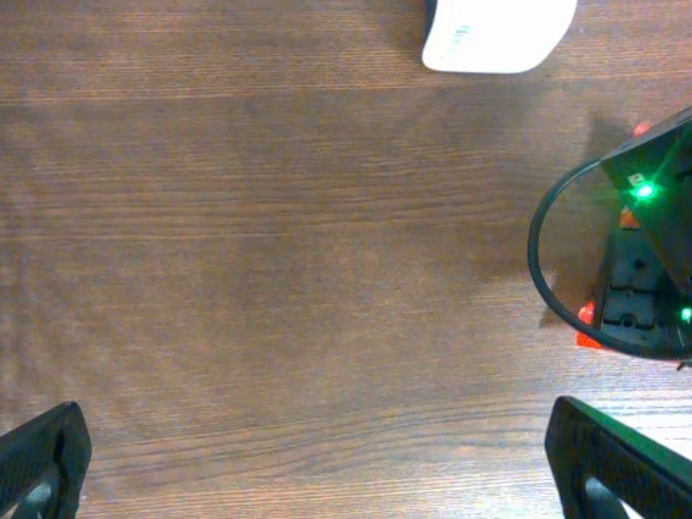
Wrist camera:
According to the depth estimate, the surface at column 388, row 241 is 348 mm from the camera.
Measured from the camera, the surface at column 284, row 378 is 332 mm away.
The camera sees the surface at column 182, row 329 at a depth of 328 mm.
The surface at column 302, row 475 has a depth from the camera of 327 mm.
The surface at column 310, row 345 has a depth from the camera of 336 mm.
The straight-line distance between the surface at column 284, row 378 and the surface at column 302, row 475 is 69 mm.
